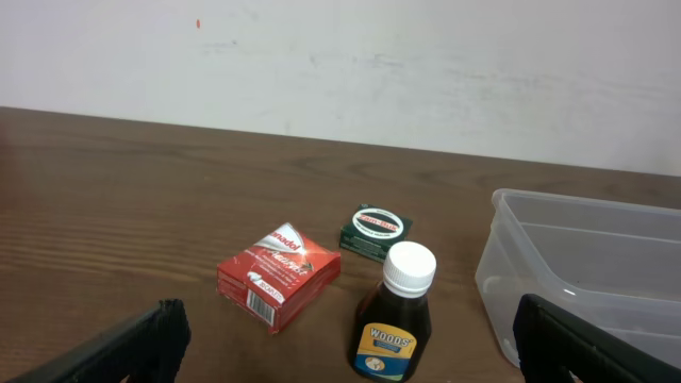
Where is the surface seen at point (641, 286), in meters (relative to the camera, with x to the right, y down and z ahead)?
(0.325, 0.103, 0.374)

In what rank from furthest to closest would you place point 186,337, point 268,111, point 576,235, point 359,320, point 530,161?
point 530,161
point 268,111
point 576,235
point 359,320
point 186,337

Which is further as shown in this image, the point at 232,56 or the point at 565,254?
the point at 232,56

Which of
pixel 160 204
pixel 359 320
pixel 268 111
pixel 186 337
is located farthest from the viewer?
pixel 268 111

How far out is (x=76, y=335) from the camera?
0.843 feet

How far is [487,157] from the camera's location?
2.107 ft

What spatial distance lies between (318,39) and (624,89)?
1.682ft

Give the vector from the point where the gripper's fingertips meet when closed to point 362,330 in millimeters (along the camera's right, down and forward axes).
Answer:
(14, 60, 139)

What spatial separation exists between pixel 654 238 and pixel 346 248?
312 mm

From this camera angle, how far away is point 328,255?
0.316 metres

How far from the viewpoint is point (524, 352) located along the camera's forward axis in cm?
9.1

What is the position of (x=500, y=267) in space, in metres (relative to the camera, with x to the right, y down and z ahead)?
(0.136, 0.066, 0.299)

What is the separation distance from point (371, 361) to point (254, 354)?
0.293 feet

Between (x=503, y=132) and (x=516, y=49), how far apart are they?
0.456 ft

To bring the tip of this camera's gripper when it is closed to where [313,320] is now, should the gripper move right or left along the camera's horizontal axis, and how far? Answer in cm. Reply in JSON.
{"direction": "left", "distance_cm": 2.5}

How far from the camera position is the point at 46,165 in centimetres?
45.0

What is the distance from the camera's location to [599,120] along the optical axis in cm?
59.9

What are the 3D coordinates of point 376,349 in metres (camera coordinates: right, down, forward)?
(0.022, 0.108, 0.235)

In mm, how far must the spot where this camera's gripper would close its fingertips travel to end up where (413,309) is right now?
130

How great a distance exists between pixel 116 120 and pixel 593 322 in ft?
2.300

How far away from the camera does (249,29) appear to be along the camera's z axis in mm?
524

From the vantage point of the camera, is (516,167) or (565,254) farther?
(516,167)

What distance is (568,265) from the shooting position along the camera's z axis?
360 mm

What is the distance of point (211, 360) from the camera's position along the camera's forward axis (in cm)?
25.3

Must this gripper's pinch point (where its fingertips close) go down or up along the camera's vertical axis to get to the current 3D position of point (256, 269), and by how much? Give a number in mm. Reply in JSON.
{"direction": "down", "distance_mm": 30}

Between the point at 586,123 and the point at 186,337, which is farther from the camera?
the point at 586,123

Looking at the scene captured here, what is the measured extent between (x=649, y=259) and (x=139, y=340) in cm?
46.2
